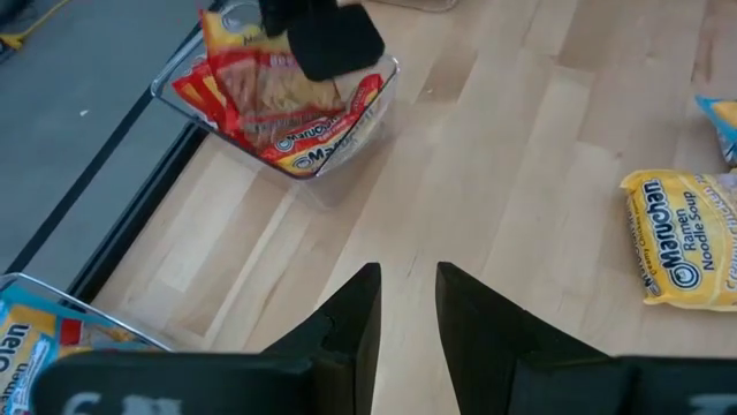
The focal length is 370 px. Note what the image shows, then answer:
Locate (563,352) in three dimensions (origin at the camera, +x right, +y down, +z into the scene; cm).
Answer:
(3.0, 2.2, 5.8)

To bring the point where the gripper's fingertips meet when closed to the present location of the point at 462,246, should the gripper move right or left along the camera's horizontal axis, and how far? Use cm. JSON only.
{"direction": "right", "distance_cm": 8.2}

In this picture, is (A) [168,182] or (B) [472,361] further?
(A) [168,182]

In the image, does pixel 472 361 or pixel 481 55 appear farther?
pixel 481 55

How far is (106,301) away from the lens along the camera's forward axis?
41.1 cm

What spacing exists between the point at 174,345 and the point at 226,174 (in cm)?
20.0

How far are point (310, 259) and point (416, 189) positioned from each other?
13.8 centimetres

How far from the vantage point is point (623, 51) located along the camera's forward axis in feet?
1.460

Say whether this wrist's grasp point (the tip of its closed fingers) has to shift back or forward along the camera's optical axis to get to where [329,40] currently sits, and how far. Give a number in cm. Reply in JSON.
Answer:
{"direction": "forward", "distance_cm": 13.5}

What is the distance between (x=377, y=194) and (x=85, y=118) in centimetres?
184.8

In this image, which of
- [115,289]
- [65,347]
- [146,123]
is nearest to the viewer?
[65,347]

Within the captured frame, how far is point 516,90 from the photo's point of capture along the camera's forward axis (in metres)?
0.445

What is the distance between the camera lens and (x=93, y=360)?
0.035 meters

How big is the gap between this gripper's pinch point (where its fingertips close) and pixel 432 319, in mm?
262

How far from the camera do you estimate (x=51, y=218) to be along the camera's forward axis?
1466 mm

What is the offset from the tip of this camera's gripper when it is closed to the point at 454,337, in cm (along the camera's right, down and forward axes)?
(0.9, 1.0, -2.2)

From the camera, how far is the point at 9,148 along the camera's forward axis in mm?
1660

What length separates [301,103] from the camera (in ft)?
1.142

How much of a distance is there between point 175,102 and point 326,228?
213 millimetres

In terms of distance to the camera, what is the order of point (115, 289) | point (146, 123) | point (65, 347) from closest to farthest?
point (65, 347) < point (115, 289) < point (146, 123)

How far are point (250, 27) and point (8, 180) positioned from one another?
6.286ft

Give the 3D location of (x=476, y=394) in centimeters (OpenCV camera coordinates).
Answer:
(2.1, 3.7, 7.5)

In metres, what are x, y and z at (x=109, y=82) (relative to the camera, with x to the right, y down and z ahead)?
(-1.235, -0.610, 1.741)

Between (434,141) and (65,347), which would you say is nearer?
(65,347)

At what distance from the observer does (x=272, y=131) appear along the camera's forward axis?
35.3 centimetres

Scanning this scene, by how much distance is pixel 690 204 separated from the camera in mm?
317

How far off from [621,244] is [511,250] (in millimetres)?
102
